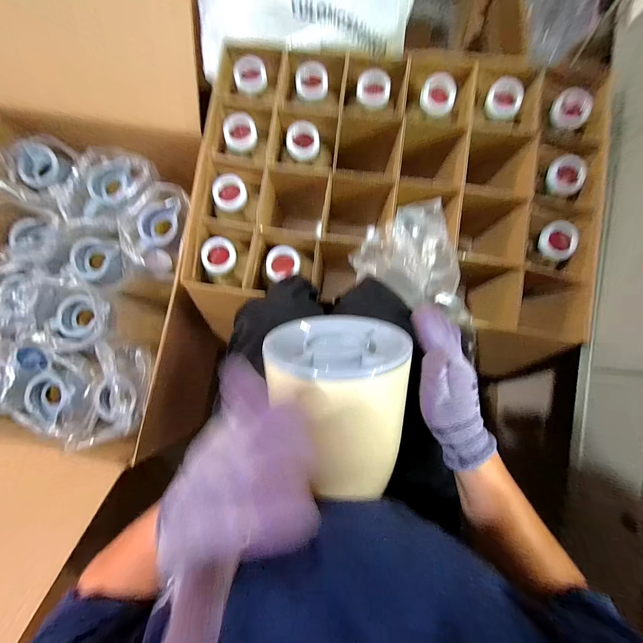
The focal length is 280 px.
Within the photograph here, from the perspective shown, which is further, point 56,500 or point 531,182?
point 56,500

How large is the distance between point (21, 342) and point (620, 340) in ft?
3.602

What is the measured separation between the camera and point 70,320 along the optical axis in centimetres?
59.8

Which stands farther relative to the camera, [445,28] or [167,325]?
[445,28]

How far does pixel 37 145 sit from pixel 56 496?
126.8 centimetres

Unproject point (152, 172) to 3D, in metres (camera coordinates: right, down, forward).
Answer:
(-0.376, -0.332, 0.623)

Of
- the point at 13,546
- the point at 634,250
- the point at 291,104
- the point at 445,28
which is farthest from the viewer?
the point at 445,28

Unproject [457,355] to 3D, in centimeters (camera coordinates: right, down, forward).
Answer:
(14.7, 3.6, 30.3)

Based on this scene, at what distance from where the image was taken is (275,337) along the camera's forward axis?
0.930 feet

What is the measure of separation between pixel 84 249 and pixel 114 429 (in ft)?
1.291

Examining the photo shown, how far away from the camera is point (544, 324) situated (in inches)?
21.08

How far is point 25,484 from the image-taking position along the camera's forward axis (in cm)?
100.5

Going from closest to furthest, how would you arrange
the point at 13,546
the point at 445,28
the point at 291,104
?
the point at 291,104, the point at 13,546, the point at 445,28

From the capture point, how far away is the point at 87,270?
62.4 centimetres

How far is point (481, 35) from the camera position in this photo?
954 mm

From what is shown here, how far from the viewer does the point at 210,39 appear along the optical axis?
0.656 m

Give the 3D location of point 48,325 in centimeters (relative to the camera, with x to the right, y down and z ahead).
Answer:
(-57.0, 0.8, 58.5)

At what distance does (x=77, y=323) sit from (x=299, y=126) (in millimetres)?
623

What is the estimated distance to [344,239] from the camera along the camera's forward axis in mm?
479

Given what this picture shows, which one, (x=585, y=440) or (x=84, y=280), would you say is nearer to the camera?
(x=585, y=440)

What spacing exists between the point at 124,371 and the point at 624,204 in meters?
0.986

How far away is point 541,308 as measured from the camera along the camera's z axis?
1.779 feet

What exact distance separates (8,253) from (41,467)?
0.902 metres
